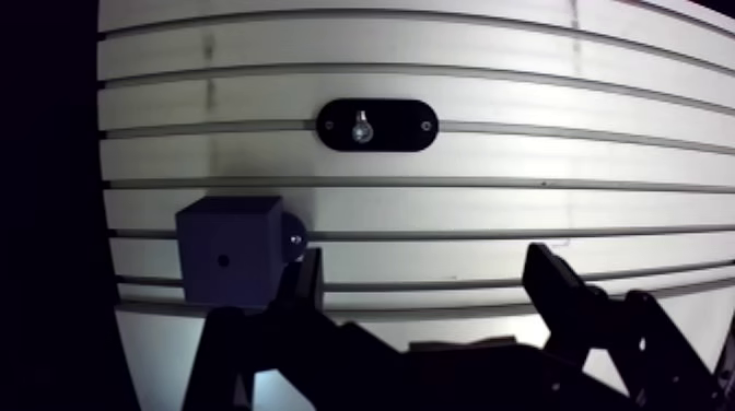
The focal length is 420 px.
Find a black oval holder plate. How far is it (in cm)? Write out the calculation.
Location: (401, 119)
Endpoints: (316, 125), (438, 125)
Span in pixels = 438 - 316 = 122 px
Real span: about 10.4 cm
Distance from the camera = focal length * real span / span in pixels = 420 * 10.4 / 122 = 35.8 cm
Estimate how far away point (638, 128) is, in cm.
36.1
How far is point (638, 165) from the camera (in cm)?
36.9
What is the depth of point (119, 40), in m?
0.338
